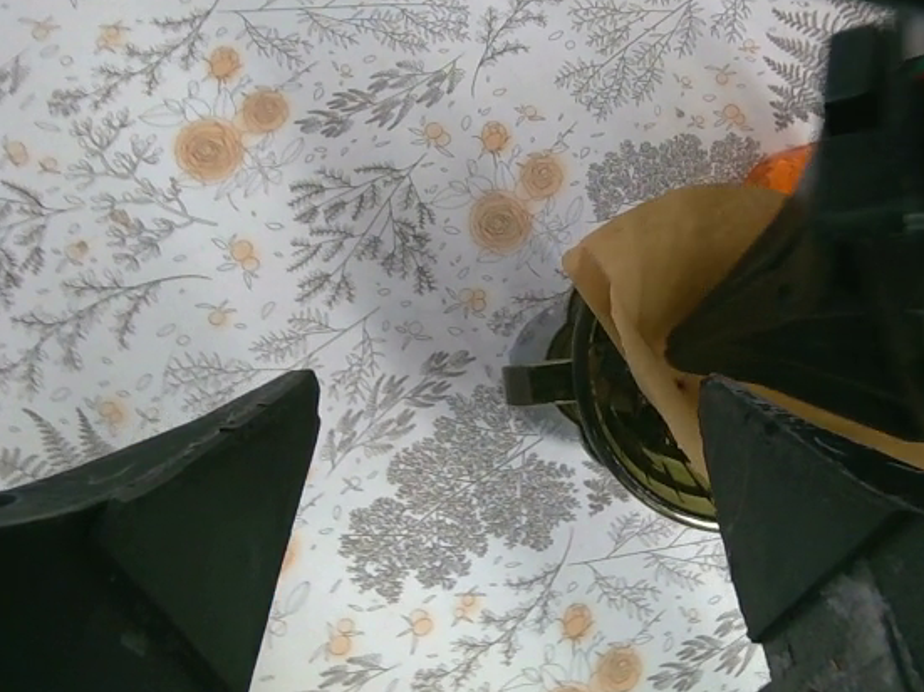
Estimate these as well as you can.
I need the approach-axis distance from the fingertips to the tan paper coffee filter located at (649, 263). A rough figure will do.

5 cm.

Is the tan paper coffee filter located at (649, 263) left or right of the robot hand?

Right.

